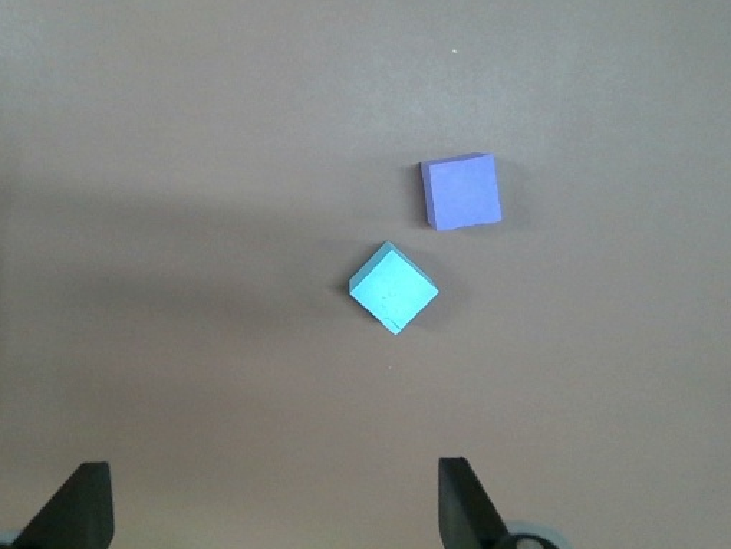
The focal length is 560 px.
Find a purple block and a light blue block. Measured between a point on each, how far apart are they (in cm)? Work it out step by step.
Purple block: pixel (461, 183), depth ≈ 49.9 cm
Light blue block: pixel (388, 286), depth ≈ 52.4 cm
Gap across the image ≈ 11.3 cm
Depth gap = 52.4 - 49.9 = 2.5 cm
Distance = √(gap across the image² + depth gap²) = √(11.3² + 2.5²) = 11.6 cm
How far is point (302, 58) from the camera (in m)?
0.543
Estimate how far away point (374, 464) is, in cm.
61.8
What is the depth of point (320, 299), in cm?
58.8
